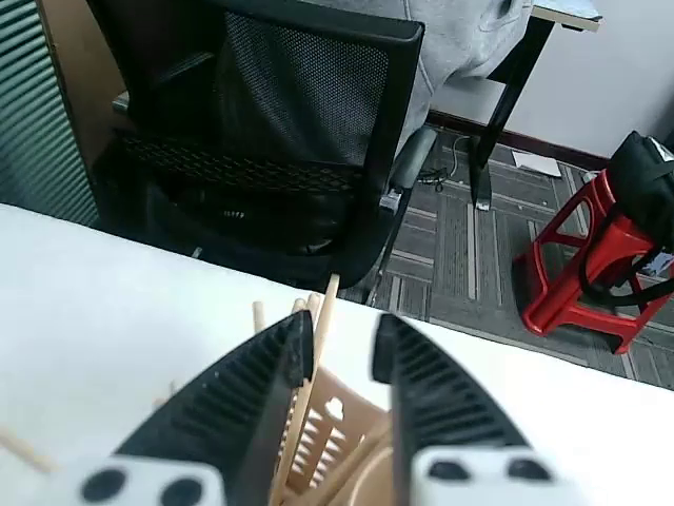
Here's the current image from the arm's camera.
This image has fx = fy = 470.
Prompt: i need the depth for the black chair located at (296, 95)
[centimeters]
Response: 59.9 cm

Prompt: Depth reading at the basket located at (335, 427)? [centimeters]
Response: 23.4 cm

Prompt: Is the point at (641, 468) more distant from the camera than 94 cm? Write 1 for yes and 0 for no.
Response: 0

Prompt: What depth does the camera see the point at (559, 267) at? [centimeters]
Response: 153.9 cm

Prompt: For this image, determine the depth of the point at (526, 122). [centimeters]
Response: 203.4 cm

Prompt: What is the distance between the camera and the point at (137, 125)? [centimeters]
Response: 80.6 cm

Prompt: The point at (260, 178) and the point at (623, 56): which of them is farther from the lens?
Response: the point at (623, 56)

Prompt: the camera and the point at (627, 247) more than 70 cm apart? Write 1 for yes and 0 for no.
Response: 1

